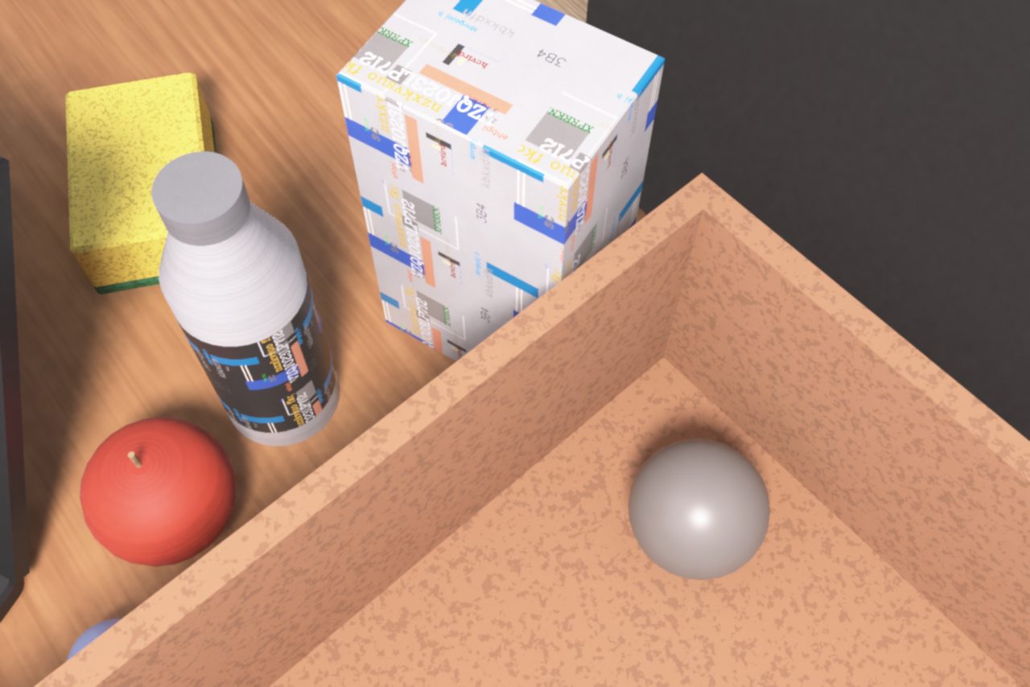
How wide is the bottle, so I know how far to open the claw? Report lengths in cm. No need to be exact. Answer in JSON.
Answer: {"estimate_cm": 5}
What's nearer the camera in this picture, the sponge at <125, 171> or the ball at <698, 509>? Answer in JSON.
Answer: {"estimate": "ball"}
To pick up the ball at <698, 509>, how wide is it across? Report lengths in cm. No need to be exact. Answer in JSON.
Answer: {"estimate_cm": 6}
